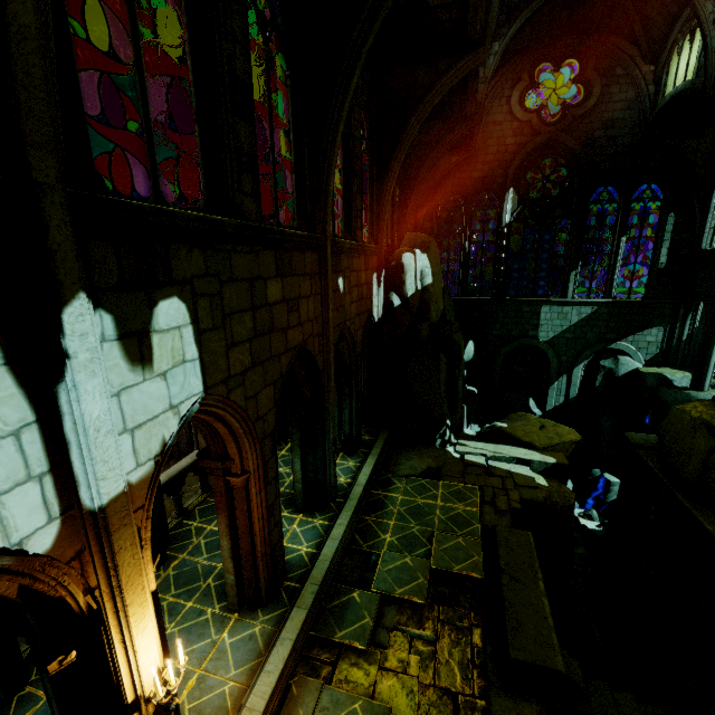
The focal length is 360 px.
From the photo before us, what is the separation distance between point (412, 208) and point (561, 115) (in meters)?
11.1

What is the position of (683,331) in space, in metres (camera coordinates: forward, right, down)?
(21.27, 19.37, -1.56)

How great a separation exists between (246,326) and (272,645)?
5.54 m

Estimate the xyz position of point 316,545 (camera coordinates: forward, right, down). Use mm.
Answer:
(8477, -967, 4463)

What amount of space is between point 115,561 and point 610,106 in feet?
92.1

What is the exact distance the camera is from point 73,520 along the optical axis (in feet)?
10.5

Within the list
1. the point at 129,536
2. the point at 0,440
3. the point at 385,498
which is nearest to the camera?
the point at 0,440

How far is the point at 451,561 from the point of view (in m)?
8.21

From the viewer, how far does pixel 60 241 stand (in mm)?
2826

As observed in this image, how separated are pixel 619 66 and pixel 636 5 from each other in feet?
7.84

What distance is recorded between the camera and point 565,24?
1919cm

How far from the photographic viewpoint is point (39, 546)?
295 cm

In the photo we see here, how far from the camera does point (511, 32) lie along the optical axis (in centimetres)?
1563

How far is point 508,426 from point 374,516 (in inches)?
296

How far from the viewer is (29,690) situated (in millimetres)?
5633

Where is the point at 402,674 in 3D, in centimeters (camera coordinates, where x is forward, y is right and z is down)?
(620, 78, 549)

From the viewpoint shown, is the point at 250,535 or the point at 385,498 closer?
the point at 250,535

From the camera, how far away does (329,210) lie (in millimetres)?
8086

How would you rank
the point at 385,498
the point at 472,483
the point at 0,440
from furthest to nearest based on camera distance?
1. the point at 472,483
2. the point at 385,498
3. the point at 0,440

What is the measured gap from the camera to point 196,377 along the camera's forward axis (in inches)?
181

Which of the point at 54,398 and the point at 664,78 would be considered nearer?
the point at 54,398

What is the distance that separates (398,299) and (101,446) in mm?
11967

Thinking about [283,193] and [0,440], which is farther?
[283,193]
